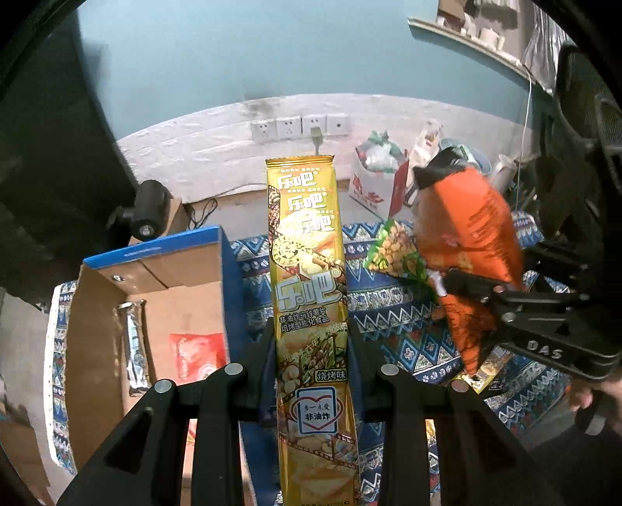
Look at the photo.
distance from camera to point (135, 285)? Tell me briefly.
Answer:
Looks like 29.3 cm.
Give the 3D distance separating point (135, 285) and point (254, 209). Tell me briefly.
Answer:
I'd say 66.9 cm.
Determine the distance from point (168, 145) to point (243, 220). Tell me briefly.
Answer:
approx 41.1 cm
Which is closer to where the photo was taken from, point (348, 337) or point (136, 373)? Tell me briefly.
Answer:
The closer one is point (348, 337).
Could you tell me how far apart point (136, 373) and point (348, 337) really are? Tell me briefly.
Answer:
Straight line: 29.8 cm.
